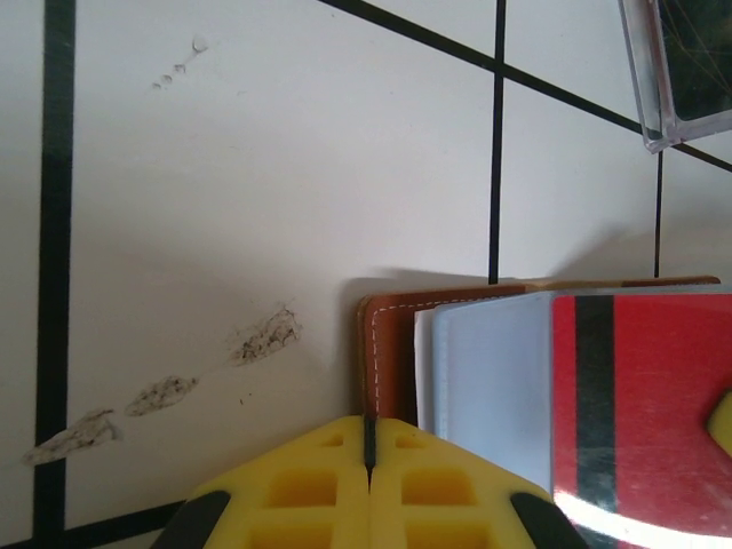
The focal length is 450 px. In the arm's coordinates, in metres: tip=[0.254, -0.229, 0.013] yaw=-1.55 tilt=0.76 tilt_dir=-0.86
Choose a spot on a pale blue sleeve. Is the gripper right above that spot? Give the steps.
Pale blue sleeve: pixel (485, 378)
Going straight down, the gripper lands at: (352, 432)
Offset right in the picture ≈ 0.037 m
Offset up in the picture ≈ 0.008 m
Picture right, in the arm's axes = (cos(yaw), sin(yaw)) = (cos(-1.55), sin(-1.55)) = (0.021, -1.000)
Picture up, in the arm's axes = (-sin(yaw), cos(yaw)) = (1.000, 0.021)
Move = offset right × picture right + offset up × picture up = 0.037 × (0.021, -1.000) + 0.008 × (1.000, 0.021) = (0.009, -0.037) m
Target = tip + move = (0.254, -0.229) + (0.009, -0.037) = (0.263, -0.266) m
Length of the move = √(0.009² + (-0.037)²) = 0.038 m
Lined up (within 0.02 m)? 0.038 ≥ 0.02, so no
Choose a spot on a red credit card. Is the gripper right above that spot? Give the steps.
Red credit card: pixel (641, 400)
Going straight down, the gripper lands at: (352, 432)
Offset right in the picture ≈ 0.084 m
Offset up in the picture ≈ -0.001 m
Picture right, in the arm's axes = (cos(yaw), sin(yaw)) = (cos(-1.55), sin(-1.55)) = (0.021, -1.000)
Picture up, in the arm's axes = (-sin(yaw), cos(yaw)) = (1.000, 0.021)
Move = offset right × picture right + offset up × picture up = 0.084 × (0.021, -1.000) + (-0.001) × (1.000, 0.021) = (0.001, -0.084) m
Target = tip + move = (0.254, -0.229) + (0.001, -0.084) = (0.255, -0.313) m
Length of the move = √(0.001² + (-0.084)²) = 0.084 m
Lined up (within 0.02 m)? 0.084 ≥ 0.02, so no
